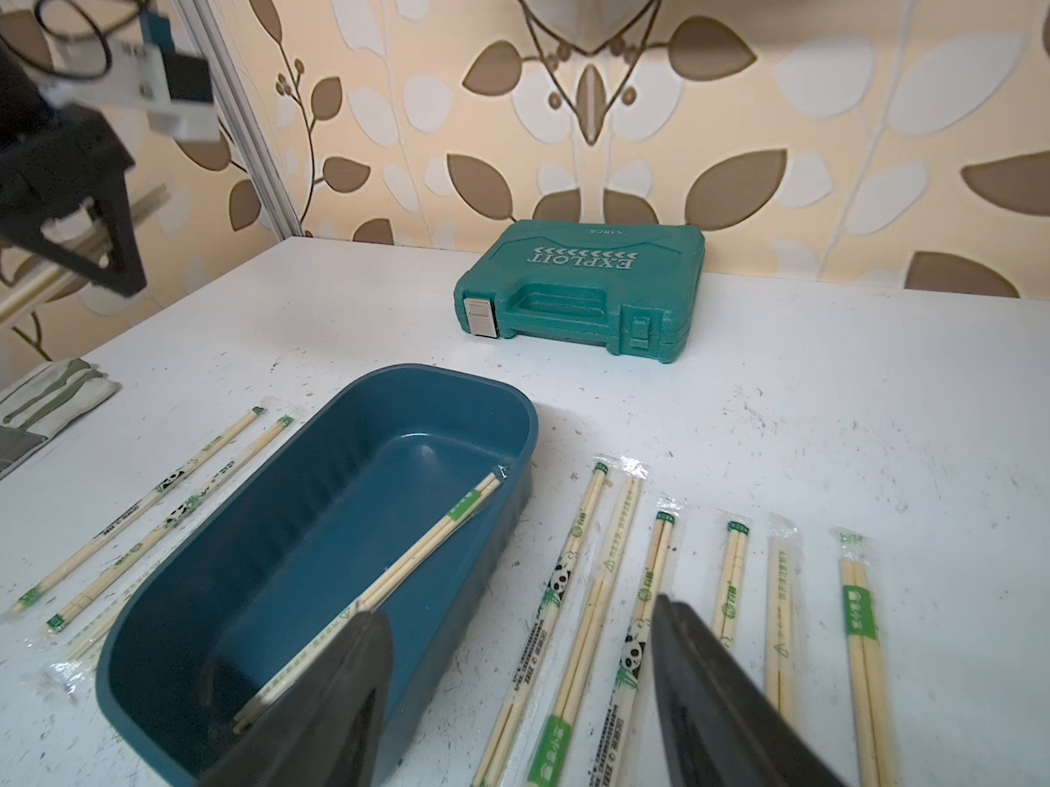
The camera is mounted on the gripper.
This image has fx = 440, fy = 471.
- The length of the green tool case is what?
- 0.237 meters
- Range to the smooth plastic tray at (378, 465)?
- 0.369 meters
